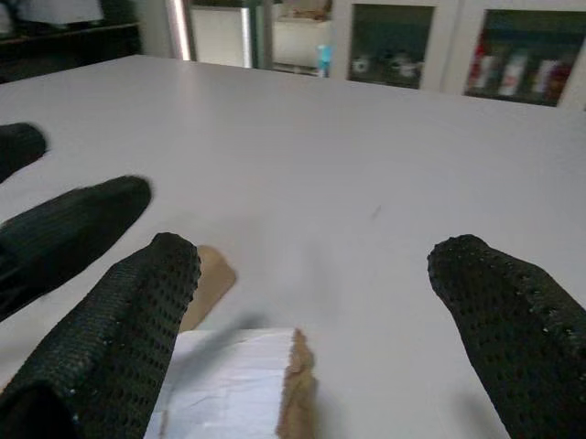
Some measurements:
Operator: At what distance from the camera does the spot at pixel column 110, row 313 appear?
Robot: 64 mm
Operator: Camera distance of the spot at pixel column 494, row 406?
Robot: 78 mm
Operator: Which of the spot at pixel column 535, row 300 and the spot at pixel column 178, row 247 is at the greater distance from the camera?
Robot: The spot at pixel column 178, row 247
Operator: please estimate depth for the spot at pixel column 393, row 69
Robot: 972 mm
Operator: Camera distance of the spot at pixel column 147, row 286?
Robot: 72 mm
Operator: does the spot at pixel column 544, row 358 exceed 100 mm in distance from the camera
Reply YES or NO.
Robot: NO
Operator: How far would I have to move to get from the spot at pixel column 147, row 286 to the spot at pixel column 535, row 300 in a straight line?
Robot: 73 mm
